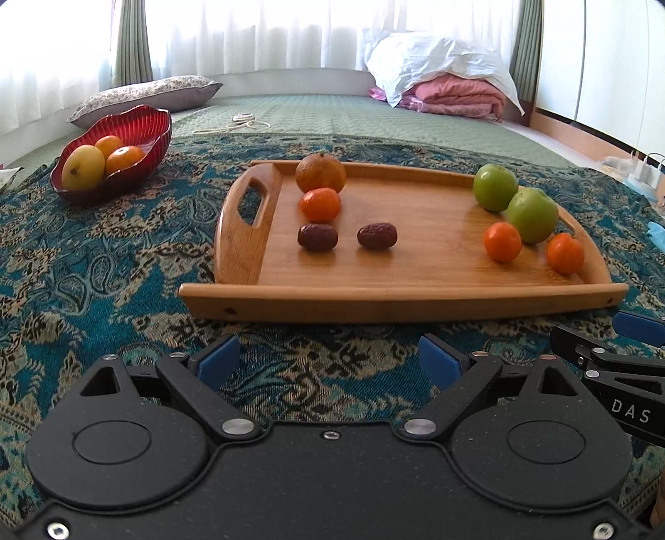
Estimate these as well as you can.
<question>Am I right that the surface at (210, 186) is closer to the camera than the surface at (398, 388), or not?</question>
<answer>No.</answer>
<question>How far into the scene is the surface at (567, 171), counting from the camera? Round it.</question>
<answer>0.63 m.</answer>
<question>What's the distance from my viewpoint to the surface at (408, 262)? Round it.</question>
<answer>0.24 m.</answer>
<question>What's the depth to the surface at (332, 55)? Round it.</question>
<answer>1.36 m.</answer>
